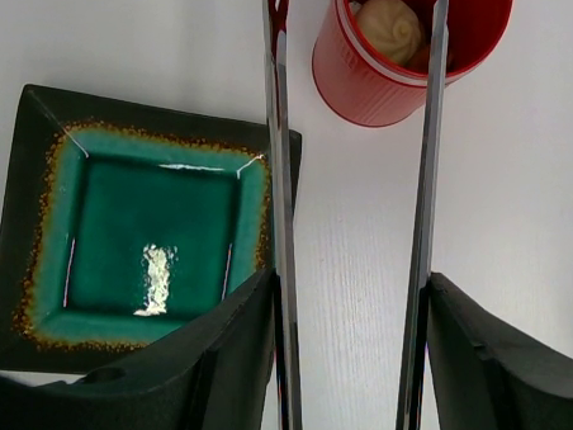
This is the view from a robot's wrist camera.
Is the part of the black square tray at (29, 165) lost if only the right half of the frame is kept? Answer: yes
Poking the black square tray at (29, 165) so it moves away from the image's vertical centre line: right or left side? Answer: right
